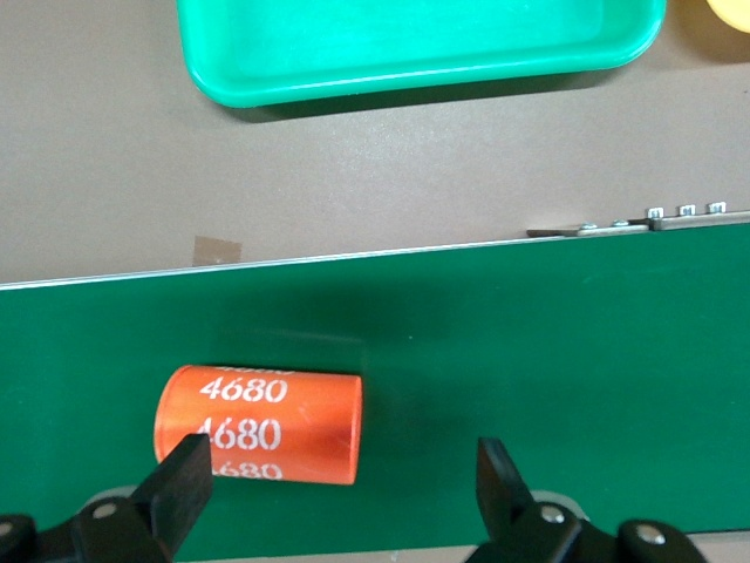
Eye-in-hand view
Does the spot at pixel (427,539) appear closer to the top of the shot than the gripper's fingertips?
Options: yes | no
no
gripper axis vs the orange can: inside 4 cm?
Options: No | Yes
Yes
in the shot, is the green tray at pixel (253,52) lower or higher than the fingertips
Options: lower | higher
higher
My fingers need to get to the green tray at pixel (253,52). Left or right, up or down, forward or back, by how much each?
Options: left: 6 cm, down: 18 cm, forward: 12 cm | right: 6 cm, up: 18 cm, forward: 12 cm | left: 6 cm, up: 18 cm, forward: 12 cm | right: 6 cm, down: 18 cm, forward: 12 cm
left: 6 cm, up: 18 cm, forward: 12 cm
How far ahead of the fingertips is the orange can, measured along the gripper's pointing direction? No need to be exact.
2 cm
